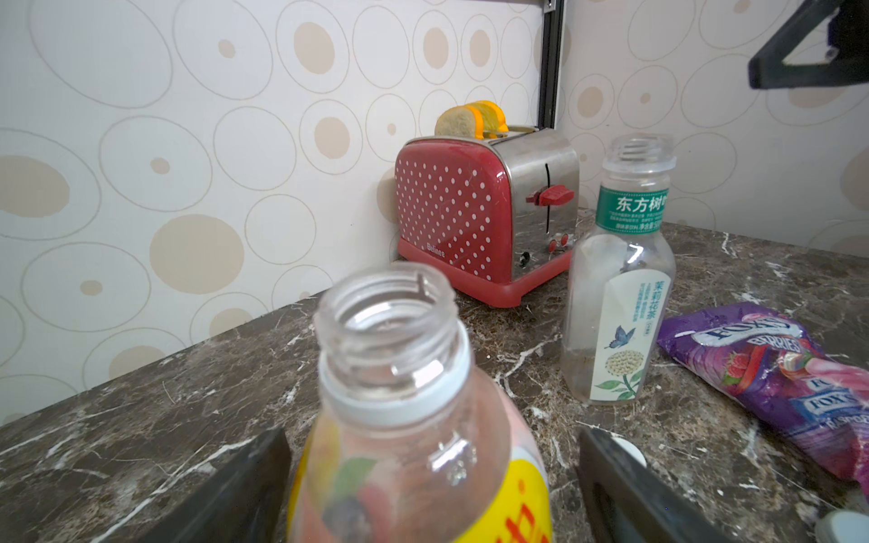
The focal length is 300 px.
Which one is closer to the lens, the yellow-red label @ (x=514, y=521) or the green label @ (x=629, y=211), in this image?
The yellow-red label.

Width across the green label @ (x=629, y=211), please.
2.6 centimetres.

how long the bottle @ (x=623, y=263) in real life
20.1 centimetres.

